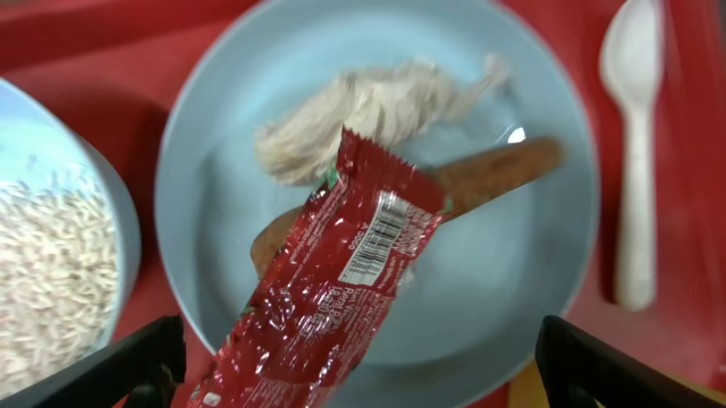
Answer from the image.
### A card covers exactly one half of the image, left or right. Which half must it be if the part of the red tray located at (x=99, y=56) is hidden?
left

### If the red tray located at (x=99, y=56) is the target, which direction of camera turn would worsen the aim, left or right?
right

